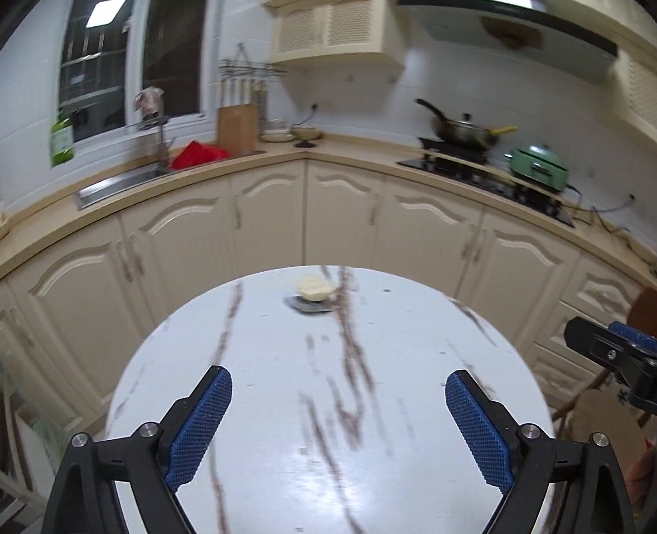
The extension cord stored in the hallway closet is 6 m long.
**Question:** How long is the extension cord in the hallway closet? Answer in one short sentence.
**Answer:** The extension cord is 6 m long.

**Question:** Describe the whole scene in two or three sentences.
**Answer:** This is a kitchen with cream cabinets and a curved counter that holds a sink, a hob with a dark pan, and a green pot. A round white table with brown veins stands in front, with a small pale object resting on something grey. Two black gripper arms with blue textured pads reach in from the lower edges.

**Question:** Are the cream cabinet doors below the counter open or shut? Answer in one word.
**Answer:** Shut

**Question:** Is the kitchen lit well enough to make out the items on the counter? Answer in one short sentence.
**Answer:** Yes, the room is lit well enough to make them out.

**Question:** I need to know if the round white marble-veined tabletop near [268, 430] is closer than 0.6m to the camera.
**Answer:** Yes

**Question:** Give me the depth of pixel [119, 333].
**Answer:** The z-distance from the camera to pixel [119, 333] is 0.830m.

**Question:** distance from pixel [210, 248] to the round white marble-veined tabletop near [268, 430]?
**Answer:** The distance separating pixel [210, 248] and the round white marble-veined tabletop near [268, 430] is roughly 0.974m.

**Question:** How far away does pixel [531, 363] sit from the point where this was shot?
**Answer:** From where the picture was taken, pixel [531, 363] is about 1.049m away.

